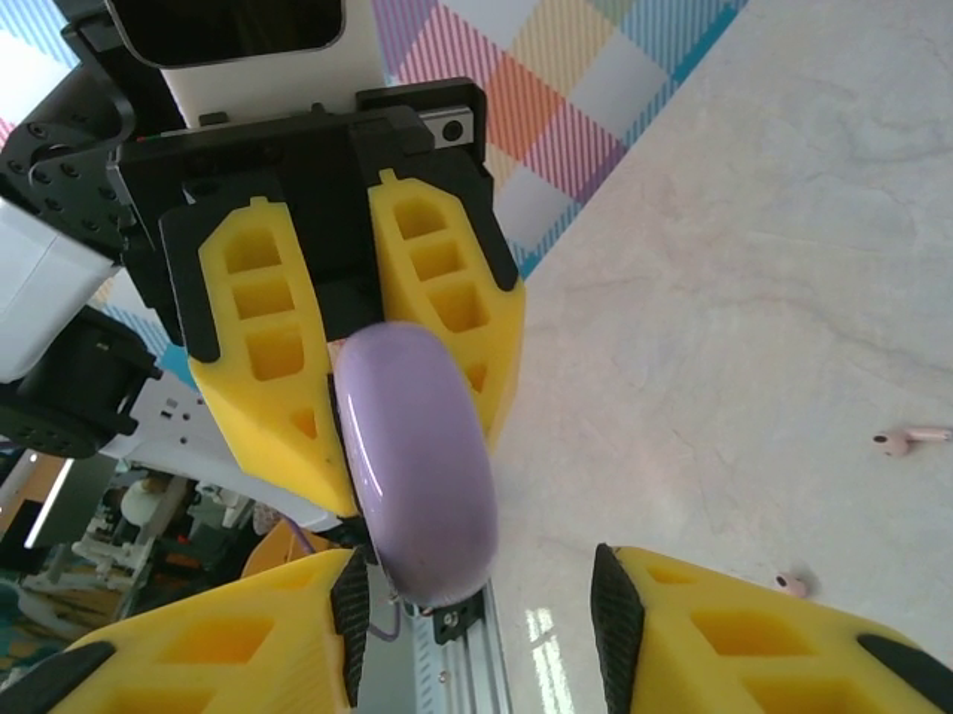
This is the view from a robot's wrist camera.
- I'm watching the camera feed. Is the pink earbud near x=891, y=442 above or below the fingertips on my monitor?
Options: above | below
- above
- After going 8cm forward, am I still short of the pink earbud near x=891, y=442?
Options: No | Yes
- Yes
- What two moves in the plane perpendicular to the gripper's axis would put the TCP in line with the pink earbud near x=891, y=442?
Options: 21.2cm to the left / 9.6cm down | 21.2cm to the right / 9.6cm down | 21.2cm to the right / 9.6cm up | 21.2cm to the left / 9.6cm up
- 21.2cm to the right / 9.6cm down
